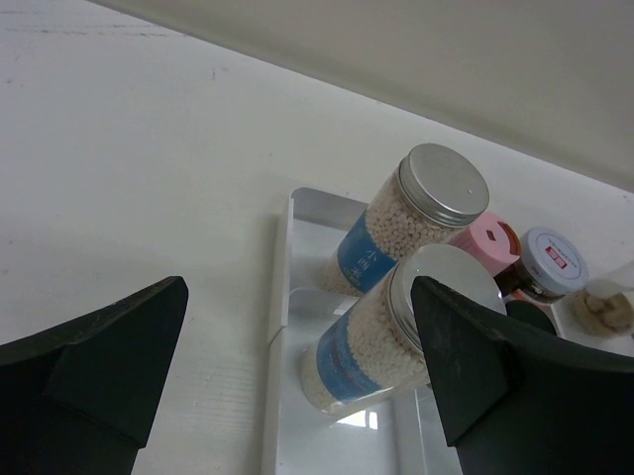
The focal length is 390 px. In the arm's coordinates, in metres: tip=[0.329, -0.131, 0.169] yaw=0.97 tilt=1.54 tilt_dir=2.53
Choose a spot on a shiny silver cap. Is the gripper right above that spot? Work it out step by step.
Shiny silver cap: pixel (439, 180)
Going straight down, the gripper lands at: (223, 396)
Offset right in the picture ≈ 0.088 m
Offset up in the picture ≈ 0.092 m
Picture right, in the arm's axes = (cos(yaw), sin(yaw)) = (cos(0.97), sin(0.97)) = (0.565, 0.825)
Picture up, in the arm's axes = (-sin(yaw), cos(yaw)) = (-0.825, 0.565)
Move = offset right × picture right + offset up × picture up = 0.088 × (0.565, 0.825) + 0.092 × (-0.825, 0.565) = (-0.026, 0.125) m
Goal = tip + move = (0.329, -0.131) + (-0.026, 0.125) = (0.303, -0.006) m
Distance to move = √((-0.026)² + 0.125²) = 0.128 m
Lined up (within 0.02 m)? 0.128 ≥ 0.02, so no
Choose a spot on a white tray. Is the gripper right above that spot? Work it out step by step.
White tray: pixel (394, 437)
Going straight down, the gripper lands at: (223, 396)
Offset right in the picture ≈ 0.130 m
Offset up in the picture ≈ -0.018 m
Picture right, in the arm's axes = (cos(yaw), sin(yaw)) = (cos(0.97), sin(0.97)) = (0.565, 0.825)
Picture up, in the arm's axes = (-sin(yaw), cos(yaw)) = (-0.825, 0.565)
Move = offset right × picture right + offset up × picture up = 0.130 × (0.565, 0.825) + (-0.018) × (-0.825, 0.565) = (0.088, 0.097) m
Goal = tip + move = (0.329, -0.131) + (0.088, 0.097) = (0.417, -0.034) m
Distance to move = √(0.088² + 0.097²) = 0.131 m
Lined up (within 0.02 m)? 0.131 ≥ 0.02, so no
